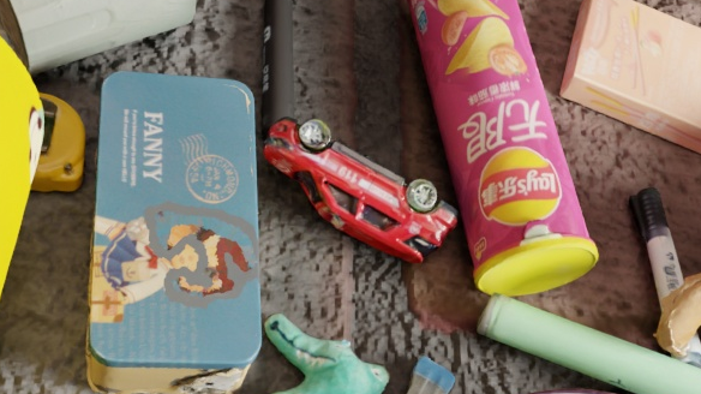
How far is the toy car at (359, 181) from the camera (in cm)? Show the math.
Opposite edges: (265, 137), (446, 238)
True size ≈ 11.9 cm
Size in the image = sqrt((446 - 265)^2 + (238 - 137)^2) = 207 px
Focal length ≈ 1100 px
Depth = focal length * true size / size in the image = 1100 * 11.9 / 207 = 63.2 cm
